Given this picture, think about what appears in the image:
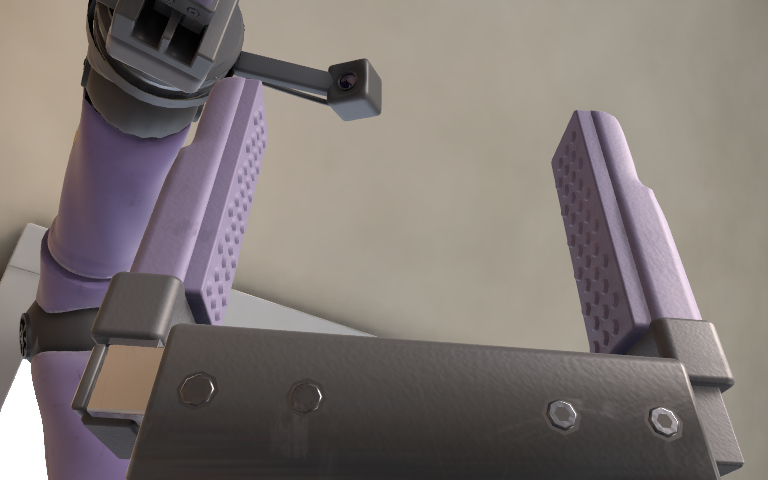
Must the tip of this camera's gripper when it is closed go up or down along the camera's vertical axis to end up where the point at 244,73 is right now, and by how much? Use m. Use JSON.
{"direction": "up", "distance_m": 0.059}

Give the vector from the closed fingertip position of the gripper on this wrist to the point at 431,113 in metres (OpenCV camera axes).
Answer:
(0.055, -0.139, 0.593)

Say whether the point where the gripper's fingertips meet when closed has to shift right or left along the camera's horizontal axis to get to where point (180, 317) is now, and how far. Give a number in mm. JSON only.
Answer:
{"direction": "left", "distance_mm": 39}

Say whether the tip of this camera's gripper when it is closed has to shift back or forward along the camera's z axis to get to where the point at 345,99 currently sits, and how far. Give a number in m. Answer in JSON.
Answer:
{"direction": "forward", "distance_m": 0.158}

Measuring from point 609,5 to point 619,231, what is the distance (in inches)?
36.03

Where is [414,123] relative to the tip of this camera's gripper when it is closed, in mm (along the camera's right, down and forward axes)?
(32, -123, 581)

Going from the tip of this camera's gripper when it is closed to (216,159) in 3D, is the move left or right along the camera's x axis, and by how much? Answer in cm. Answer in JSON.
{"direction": "left", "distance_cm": 3.9}

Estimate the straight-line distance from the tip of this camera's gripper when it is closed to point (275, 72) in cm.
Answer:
18.1

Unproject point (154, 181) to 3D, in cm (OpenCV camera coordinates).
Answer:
(-14.5, -3.7, 34.5)

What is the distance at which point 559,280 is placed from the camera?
84.3 cm

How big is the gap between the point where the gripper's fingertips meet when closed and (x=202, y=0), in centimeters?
12.1

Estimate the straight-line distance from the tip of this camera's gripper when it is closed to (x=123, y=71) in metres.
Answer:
0.183

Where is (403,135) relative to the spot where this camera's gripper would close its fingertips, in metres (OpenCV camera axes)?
(0.018, -0.107, 0.574)

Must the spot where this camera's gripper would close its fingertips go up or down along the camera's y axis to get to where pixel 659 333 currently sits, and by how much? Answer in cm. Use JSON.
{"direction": "down", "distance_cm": 4.2}

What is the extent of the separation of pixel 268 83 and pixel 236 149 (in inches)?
8.34

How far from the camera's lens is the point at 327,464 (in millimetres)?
62

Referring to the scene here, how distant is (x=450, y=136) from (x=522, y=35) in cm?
19.9

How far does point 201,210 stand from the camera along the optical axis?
94 mm

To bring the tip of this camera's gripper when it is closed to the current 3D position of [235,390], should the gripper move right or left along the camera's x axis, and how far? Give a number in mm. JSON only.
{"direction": "left", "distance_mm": 25}

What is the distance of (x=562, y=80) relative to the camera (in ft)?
2.726
